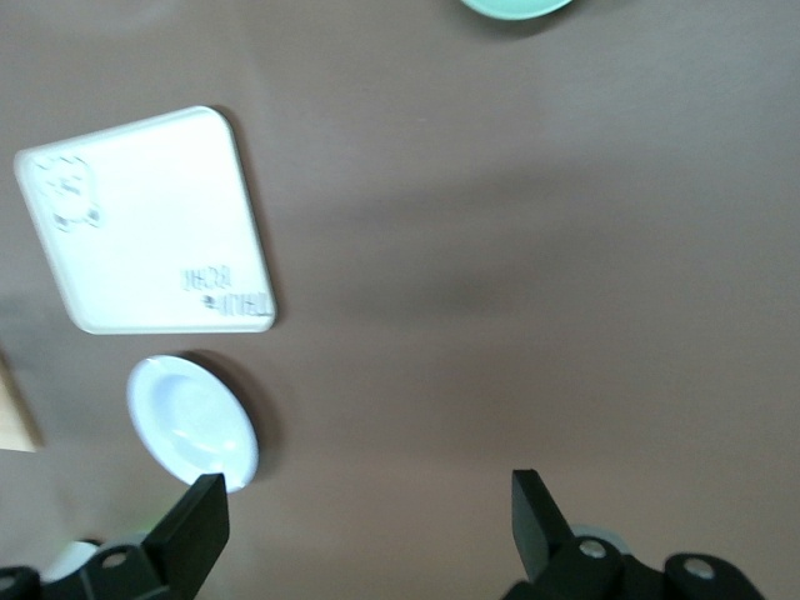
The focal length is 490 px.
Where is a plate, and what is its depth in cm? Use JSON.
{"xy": [193, 424], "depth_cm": 71.7}
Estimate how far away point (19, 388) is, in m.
0.892
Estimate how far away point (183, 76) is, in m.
0.532
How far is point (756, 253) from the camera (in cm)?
38.3
